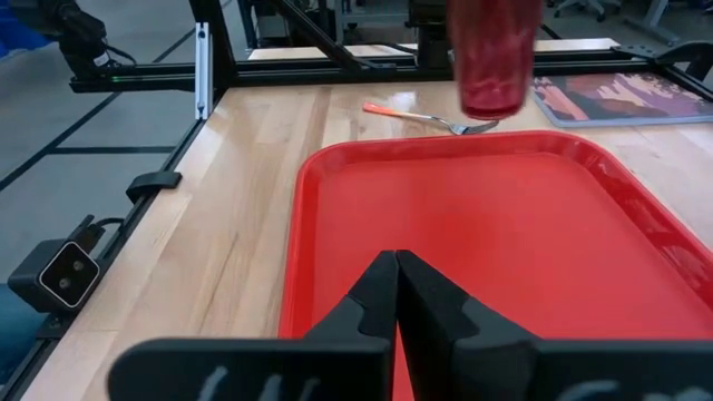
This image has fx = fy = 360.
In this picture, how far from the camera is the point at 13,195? 190.6 centimeters
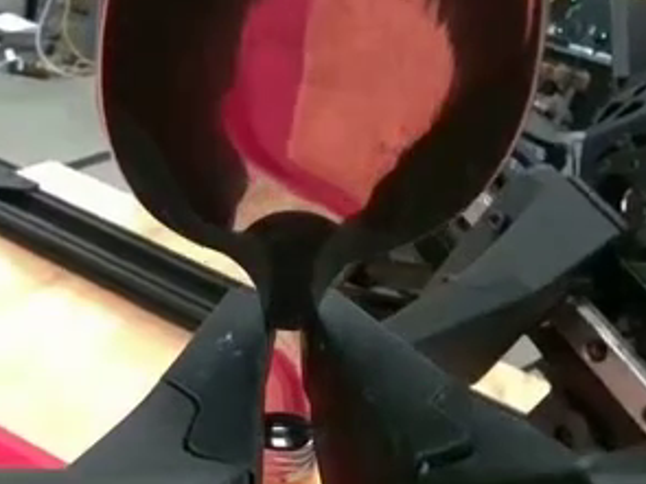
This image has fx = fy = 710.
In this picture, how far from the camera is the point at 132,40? 8.3 centimeters
